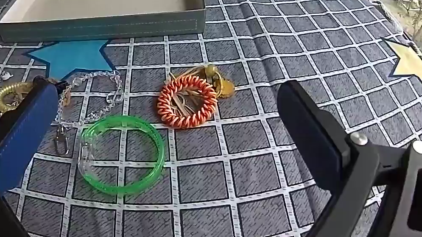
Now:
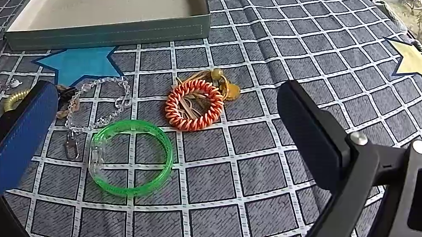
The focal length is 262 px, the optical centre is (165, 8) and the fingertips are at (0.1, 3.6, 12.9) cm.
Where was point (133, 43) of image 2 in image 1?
[127, 36]
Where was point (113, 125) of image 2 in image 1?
[104, 120]
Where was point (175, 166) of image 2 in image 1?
[167, 164]
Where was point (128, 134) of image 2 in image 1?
[119, 130]
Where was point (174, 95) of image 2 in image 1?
[167, 91]
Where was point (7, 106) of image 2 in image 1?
out of view
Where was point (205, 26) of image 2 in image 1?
[199, 21]
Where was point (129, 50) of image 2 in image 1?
[122, 44]
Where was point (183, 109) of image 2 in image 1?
[176, 106]
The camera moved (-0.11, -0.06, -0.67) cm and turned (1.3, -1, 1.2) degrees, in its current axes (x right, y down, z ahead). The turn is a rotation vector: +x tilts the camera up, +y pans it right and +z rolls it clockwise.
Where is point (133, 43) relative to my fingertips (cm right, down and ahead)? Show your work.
Same point in image 1: (127, 36)
Lens distortion: small
Corrected for the turn = (127, 36) rotated by (-1.3, 1, -1.2) degrees = (132, 43)
Disparity in x = 132 − 133 = -1 px, too small to triangulate
Depth by eye ≈ 33.6 cm
Right of the camera = (x − centre x) × depth / focal length = (133 − 165) × 33.6 / 262 = -4.1 cm
Down from the camera = (y − centre y) × depth / focal length = (43 − 8) × 33.6 / 262 = 4.5 cm
Offset = (right, down, depth) − fingertips = (-4.1, 4.5, 33.6) − (0.1, 3.6, 12.9) = (-4.2, 0.9, 20.7) cm
Between the fingers? no
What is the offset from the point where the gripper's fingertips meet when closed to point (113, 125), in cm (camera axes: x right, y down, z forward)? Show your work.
Same point in image 1: (104, 120)
Lens distortion: too large to triangulate
Depth by eye ≈ 21.6 cm
Right of the camera ≈ -4.7 cm
Down from the camera ≈ 10.5 cm
Offset = (right, down, depth) − fingertips = (-4.7, 10.5, 21.6) − (0.1, 3.6, 12.9) = (-4.8, 6.9, 8.7) cm
Between the fingers? no
